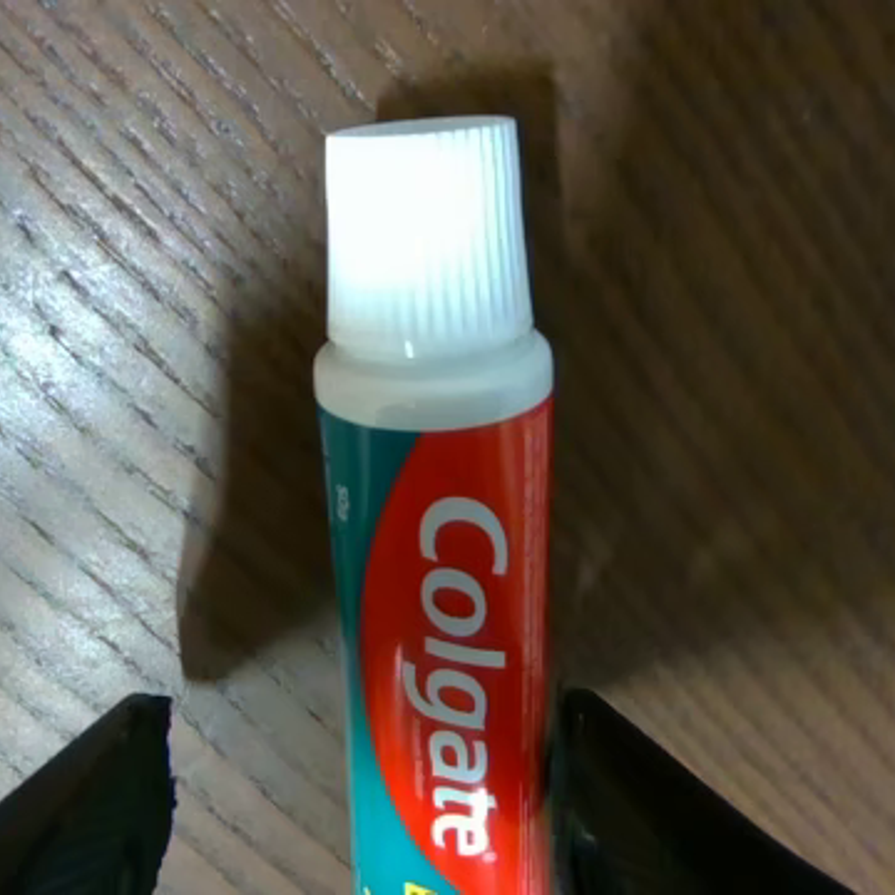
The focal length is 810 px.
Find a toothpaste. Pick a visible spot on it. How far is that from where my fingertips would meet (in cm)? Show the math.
Where the fingertips would meet: at (333, 735), depth ≈ 9.5 cm
Toothpaste: at (431, 369), depth ≈ 7.1 cm
Forward = object depth - fingertip depth = 7.1 - 9.5 = -2.4 cm
Right of the fingertips ≈ 0.9 cm
Down from the fingertips ≈ -4.1 cm
Straight-line distance = sqrt(forward^2 + right^2 + down^2) = sqrt((-2.4)^2 + 0.9^2 + (-4.1)^2) = 4.8 cm
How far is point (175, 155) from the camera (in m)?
0.079
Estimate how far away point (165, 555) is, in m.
0.097
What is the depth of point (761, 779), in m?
0.110
